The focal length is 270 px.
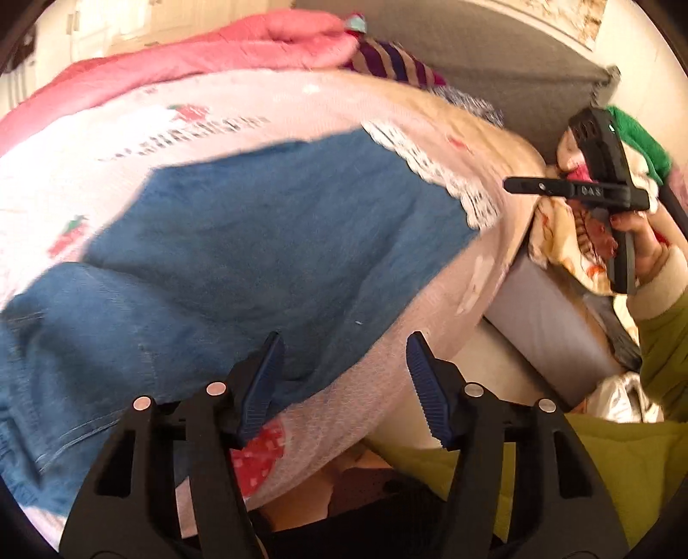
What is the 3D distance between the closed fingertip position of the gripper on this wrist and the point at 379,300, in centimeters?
4.9

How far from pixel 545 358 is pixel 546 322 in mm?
131

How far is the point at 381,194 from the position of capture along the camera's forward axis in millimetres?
230

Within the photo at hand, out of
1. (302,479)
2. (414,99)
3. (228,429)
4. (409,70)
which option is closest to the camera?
(228,429)

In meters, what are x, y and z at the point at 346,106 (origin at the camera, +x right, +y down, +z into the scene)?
(0.005, -0.304, 0.410)

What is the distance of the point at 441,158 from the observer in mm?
346

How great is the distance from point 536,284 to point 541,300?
52 millimetres

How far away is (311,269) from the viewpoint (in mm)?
168

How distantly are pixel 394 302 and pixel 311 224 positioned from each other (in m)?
0.082

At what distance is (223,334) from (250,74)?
64.7cm

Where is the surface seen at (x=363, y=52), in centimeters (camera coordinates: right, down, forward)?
(8.4, -93.8, 82.3)

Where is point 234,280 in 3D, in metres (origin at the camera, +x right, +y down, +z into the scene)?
(-0.067, 0.003, 0.152)

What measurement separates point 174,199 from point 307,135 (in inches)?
8.05

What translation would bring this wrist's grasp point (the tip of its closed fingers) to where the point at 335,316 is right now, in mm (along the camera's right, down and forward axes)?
(-5, -10, 24)

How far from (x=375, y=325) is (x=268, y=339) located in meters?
0.076

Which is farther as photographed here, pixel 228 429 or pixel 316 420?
pixel 316 420

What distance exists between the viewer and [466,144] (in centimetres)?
41.9

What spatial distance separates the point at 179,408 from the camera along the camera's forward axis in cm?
6.4

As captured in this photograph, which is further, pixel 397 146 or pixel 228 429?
pixel 397 146

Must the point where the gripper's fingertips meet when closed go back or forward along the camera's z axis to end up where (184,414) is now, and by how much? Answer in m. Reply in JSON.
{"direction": "back", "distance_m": 0.069}

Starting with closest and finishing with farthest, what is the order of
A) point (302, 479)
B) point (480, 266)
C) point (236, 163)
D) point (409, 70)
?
point (302, 479) → point (236, 163) → point (480, 266) → point (409, 70)

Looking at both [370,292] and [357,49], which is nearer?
[370,292]

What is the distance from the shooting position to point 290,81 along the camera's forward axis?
0.474 metres

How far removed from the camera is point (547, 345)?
23.49 inches

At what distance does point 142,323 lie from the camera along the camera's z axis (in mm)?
119

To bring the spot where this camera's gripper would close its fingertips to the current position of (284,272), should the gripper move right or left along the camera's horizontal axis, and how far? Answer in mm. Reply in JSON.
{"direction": "left", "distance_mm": 37}

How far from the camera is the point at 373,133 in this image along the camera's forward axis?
11.56 inches
